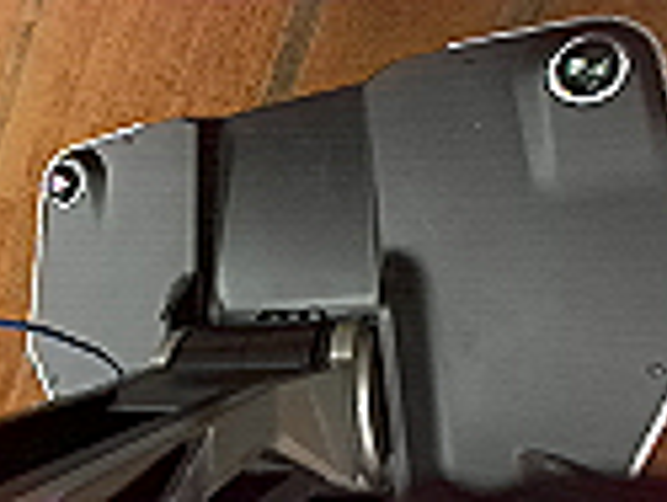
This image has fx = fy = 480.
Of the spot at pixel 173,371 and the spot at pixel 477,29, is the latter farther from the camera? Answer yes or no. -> yes
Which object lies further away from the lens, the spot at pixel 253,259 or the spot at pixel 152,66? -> The spot at pixel 152,66 is the farther one.
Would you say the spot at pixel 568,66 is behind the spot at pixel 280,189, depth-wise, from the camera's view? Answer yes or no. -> no
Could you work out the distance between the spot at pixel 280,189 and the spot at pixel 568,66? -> The distance is about 27.5cm.
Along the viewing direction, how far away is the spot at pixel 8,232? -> Looks like 94.3cm.
